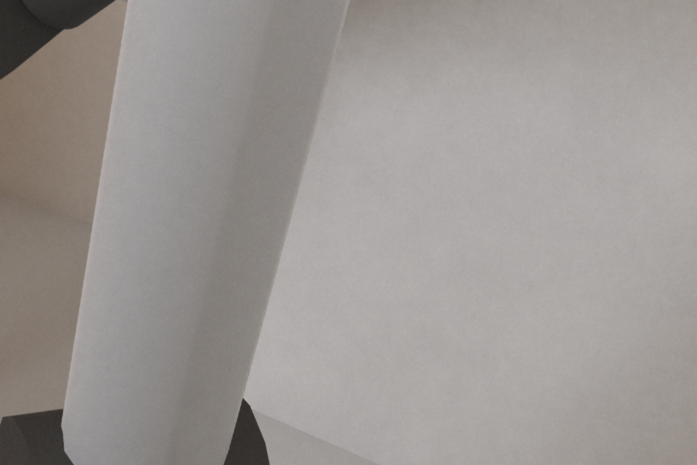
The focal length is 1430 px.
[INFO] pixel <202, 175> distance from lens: 373 mm
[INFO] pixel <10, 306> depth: 3377 mm
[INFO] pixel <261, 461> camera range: 483 mm
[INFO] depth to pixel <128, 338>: 413 mm
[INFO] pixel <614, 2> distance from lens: 624 mm
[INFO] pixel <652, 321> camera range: 644 mm
